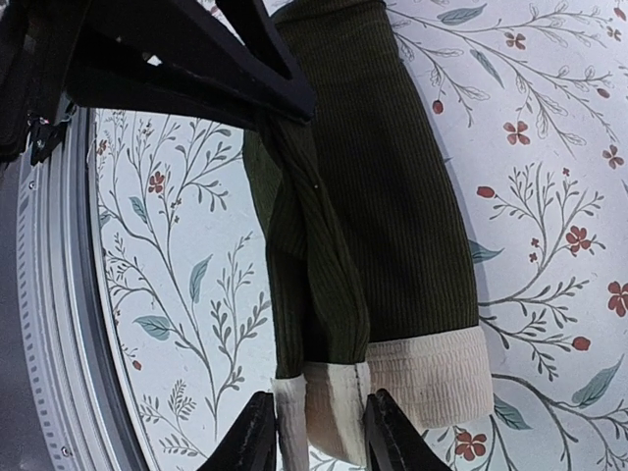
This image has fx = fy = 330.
Determine the left-right offset of the olive cloth at column 376, row 183 from the fingertips. A rough figure will do. Use a full sentence.
The side-to-side move that centers the gripper on the olive cloth at column 376, row 183 is 1 inch to the right.
Given the gripper's current pointing direction, how far ahead of the fingertips is the olive cloth at column 376, row 183? A rough figure will do. Use a full sentence.
The axial distance from the jaws to the olive cloth at column 376, row 183 is 3 inches.
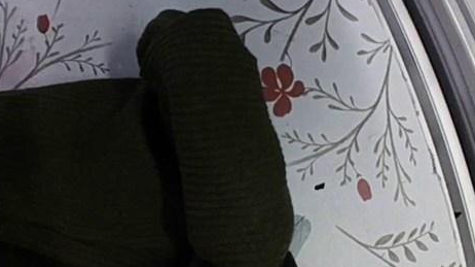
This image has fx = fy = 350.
Determine the left-right offset of the ribbed olive cloth at column 90, row 185 from the fingertips. A rough figure will do. Use a full sentence.
The side-to-side move that centers the gripper on the ribbed olive cloth at column 90, row 185 is 2 inches to the left.
